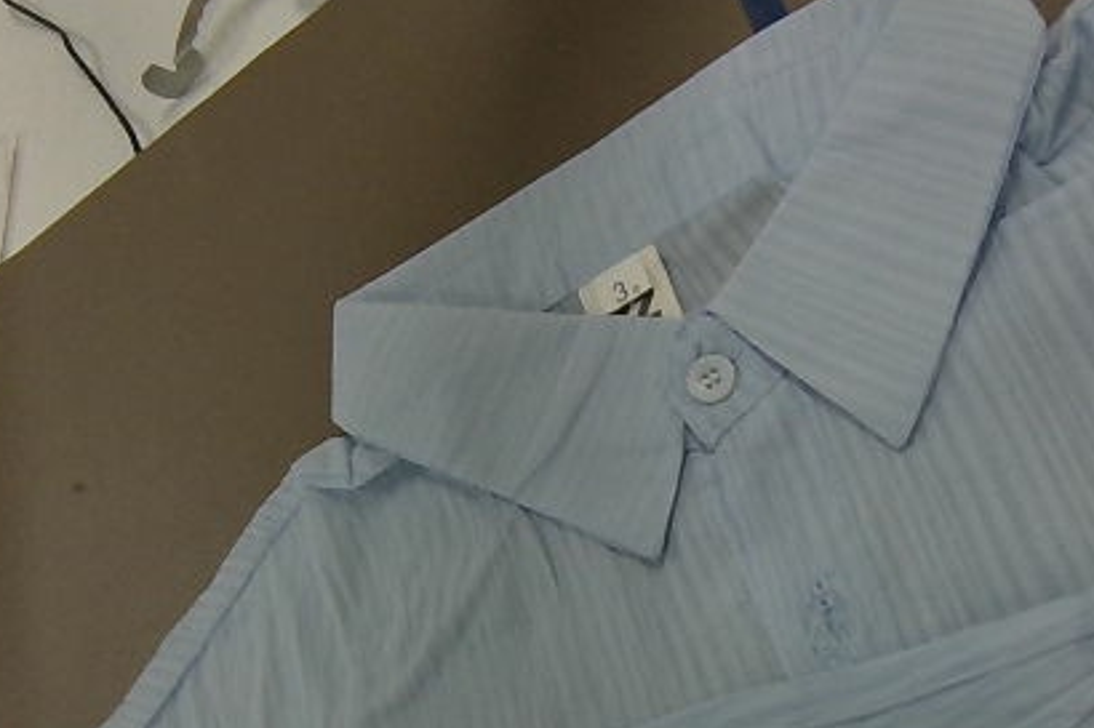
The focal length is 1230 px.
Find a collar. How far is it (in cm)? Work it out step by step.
Pixel: (884, 97)
Endpoints: (455, 478), (1020, 118)
Apparent size = sqrt((1020 - 455)**2 + (478 - 118)**2) = 670 px
Physical size ~ 17.0 cm
Distance = focal length * physical size / apparent size = 1230 * 17.0 / 670 = 31.2 cm
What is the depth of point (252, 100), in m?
0.43
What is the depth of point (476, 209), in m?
0.37
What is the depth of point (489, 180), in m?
0.37
